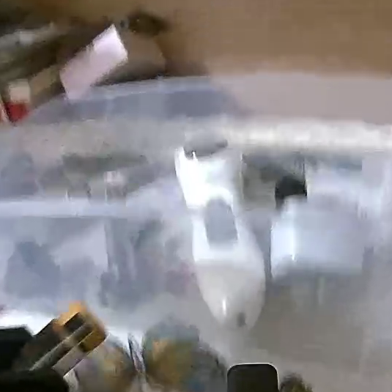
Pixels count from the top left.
Measured point to point, the gold cap near [76, 334] and the surface at [342, 336] are 9.9 cm apart.
Measured point to point, the surface at [21, 106] and the surface at [8, 45] are 5.9 cm apart.
Measured point to point, the surface at [335, 65] and the surface at [172, 208] are 28.9 cm apart.
Measured point to point, the surface at [7, 322] and the surface at [239, 321] are 13.8 cm apart.
As far as I can tell, the gold cap near [76, 334] is 15.7 cm from the camera.
The camera is separated from the surface at [172, 208] by 15.4 cm.
The estimated depth of the surface at [7, 322] from the camera is 23.2 cm.
